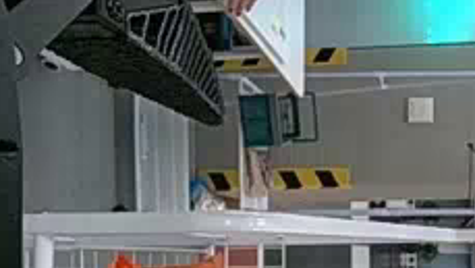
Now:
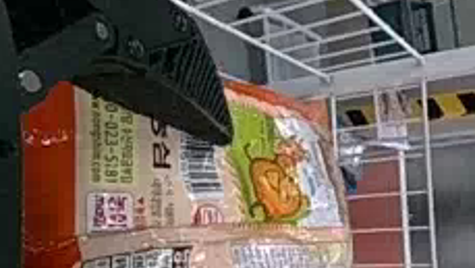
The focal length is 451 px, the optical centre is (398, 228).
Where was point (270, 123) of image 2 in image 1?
out of view
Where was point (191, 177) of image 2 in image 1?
out of view
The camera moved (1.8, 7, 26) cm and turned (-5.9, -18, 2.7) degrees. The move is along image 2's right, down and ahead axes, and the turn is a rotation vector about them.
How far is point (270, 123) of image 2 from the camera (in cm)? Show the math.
In image 1: out of view, so can't triangulate
Depth ≈ 22.7 cm
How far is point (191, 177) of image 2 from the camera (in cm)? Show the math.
In image 1: out of view, so can't triangulate
Depth ≈ 17.0 cm
